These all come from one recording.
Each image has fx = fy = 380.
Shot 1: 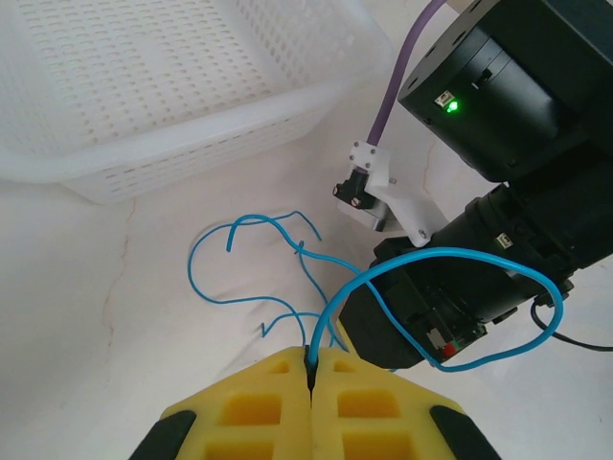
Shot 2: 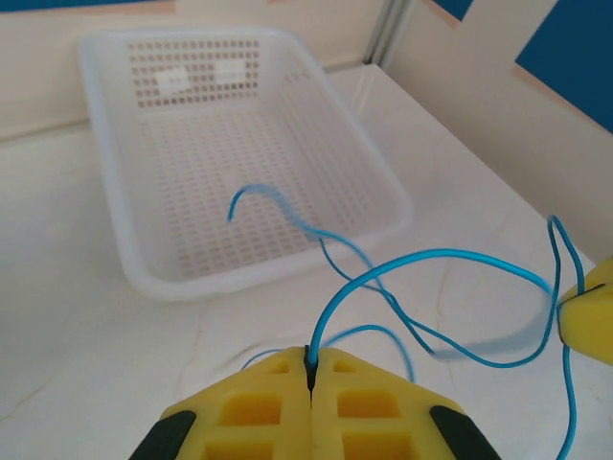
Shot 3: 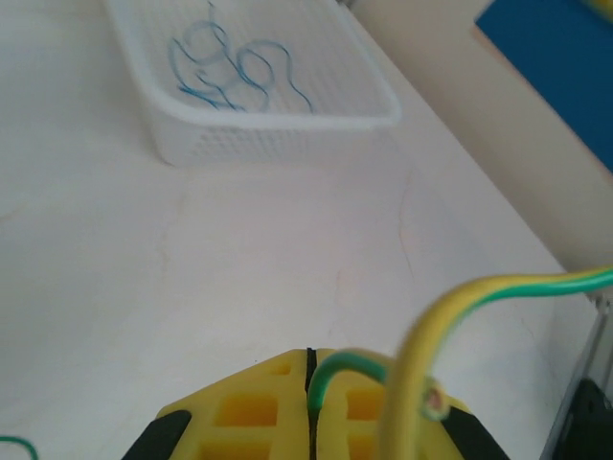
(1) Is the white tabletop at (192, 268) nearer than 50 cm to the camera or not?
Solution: yes
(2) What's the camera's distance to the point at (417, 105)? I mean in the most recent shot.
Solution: Close to 64.8 cm.
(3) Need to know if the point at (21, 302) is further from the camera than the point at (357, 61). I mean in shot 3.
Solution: no
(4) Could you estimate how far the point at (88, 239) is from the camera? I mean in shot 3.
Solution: Estimated at 27.9 cm.
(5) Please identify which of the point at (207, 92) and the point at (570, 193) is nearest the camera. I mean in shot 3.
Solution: The point at (207, 92) is closest.
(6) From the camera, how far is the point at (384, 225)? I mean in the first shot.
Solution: Maybe 24.2 cm.
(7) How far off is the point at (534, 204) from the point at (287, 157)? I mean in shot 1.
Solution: Best guess: 21.6 cm.
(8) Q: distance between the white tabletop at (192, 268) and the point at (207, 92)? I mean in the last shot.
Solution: Estimated: 21.0 cm.
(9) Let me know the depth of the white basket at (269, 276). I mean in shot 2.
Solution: That's 29.2 cm.
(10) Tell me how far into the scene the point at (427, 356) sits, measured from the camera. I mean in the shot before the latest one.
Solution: It's about 39.4 cm away.
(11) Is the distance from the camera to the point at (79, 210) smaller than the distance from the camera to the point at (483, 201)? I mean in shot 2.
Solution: yes
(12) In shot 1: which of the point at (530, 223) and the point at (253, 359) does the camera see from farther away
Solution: The farther one is the point at (253, 359).
